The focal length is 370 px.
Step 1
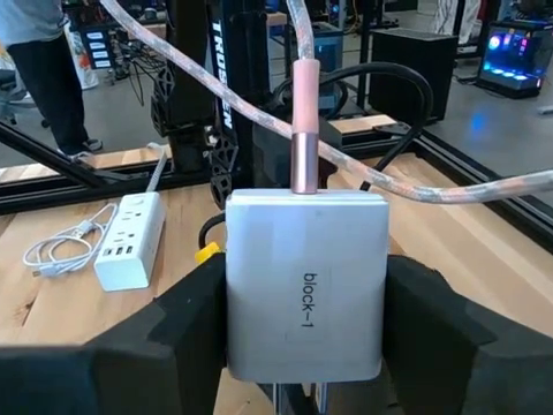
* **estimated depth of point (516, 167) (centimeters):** 200.8
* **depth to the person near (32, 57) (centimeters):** 179.8
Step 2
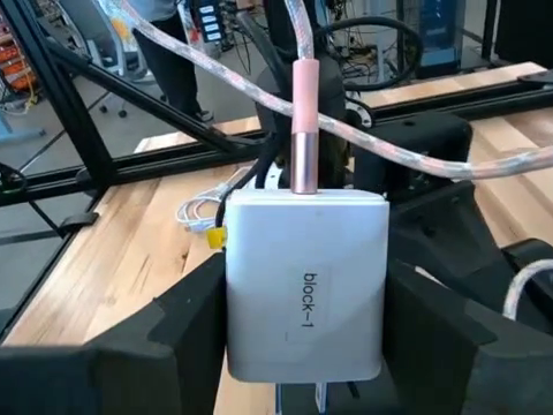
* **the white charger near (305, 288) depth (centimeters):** 8.7
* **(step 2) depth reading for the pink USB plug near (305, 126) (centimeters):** 9.2
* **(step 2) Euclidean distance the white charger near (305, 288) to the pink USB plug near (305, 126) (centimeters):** 3.8
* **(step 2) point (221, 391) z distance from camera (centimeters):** 28.9
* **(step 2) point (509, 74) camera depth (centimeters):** 64.8
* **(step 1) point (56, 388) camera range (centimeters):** 3.3
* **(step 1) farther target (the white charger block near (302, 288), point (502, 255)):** point (502, 255)
